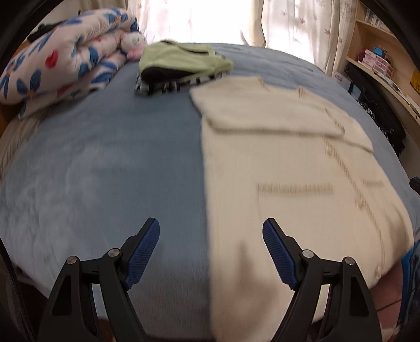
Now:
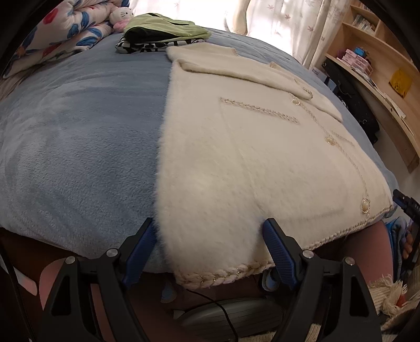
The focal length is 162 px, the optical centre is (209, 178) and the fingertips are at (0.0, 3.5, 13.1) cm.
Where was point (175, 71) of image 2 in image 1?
[206, 139]
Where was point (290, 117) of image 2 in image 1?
[324, 185]
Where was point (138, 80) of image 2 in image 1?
[169, 154]
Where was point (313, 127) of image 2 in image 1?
[345, 190]
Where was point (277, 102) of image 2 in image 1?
[311, 163]
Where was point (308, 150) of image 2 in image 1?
[335, 234]
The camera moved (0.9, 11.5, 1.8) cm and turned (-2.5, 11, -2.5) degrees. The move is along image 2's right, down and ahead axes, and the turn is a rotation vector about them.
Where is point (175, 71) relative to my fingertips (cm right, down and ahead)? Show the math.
In image 1: (206, 139)
Lens distortion: too large to triangulate
Depth by eye ≈ 24.4 cm
Right of the camera ≈ -6.3 cm
Down from the camera ≈ -19.5 cm
From the fingertips = (right, down, depth) − fingertips = (-6.3, -19.5, 24.4) − (0.0, 3.5, 13.1) = (-6.3, -23.0, 11.3) cm
Between the fingers? no
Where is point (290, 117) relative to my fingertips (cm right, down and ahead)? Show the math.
In image 1: (324, 185)
Lens distortion: too large to triangulate
Depth by eye ≈ 23.7 cm
Right of the camera ≈ 13.8 cm
Down from the camera ≈ -10.4 cm
From the fingertips = (right, down, depth) − fingertips = (13.8, -10.4, 23.7) − (0.0, 3.5, 13.1) = (13.8, -13.9, 10.6) cm
Between the fingers? no
